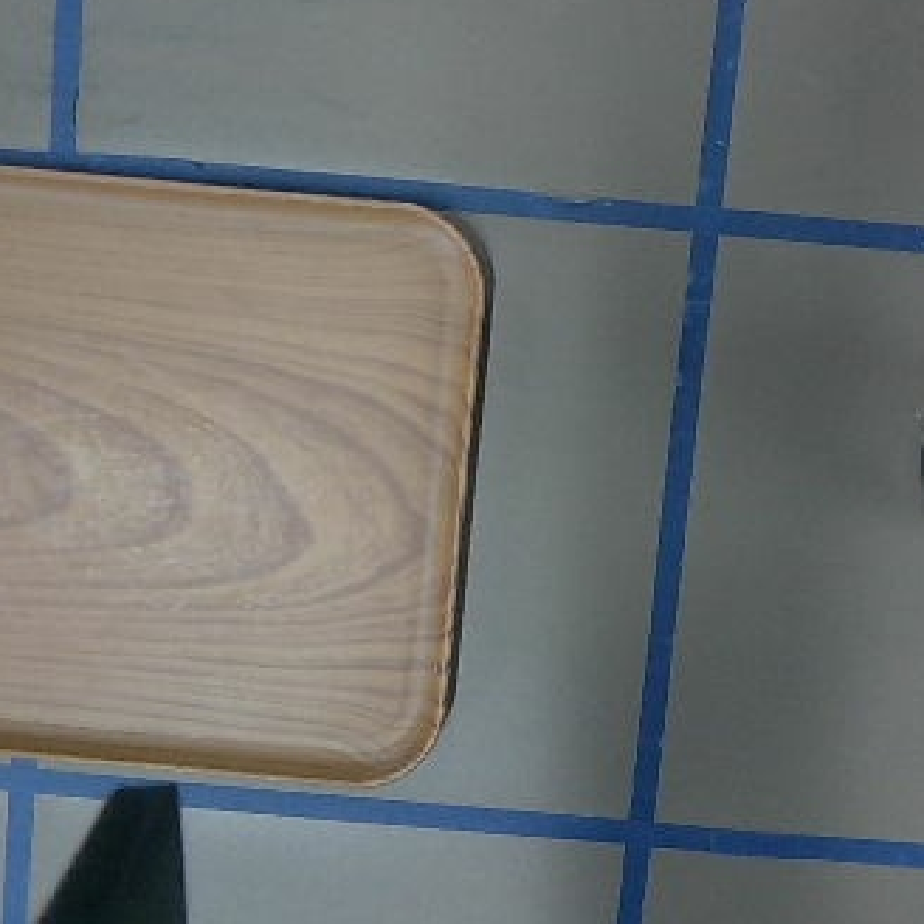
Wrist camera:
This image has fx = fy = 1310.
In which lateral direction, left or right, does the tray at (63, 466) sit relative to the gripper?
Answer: left
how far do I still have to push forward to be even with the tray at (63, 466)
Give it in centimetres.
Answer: 33.8
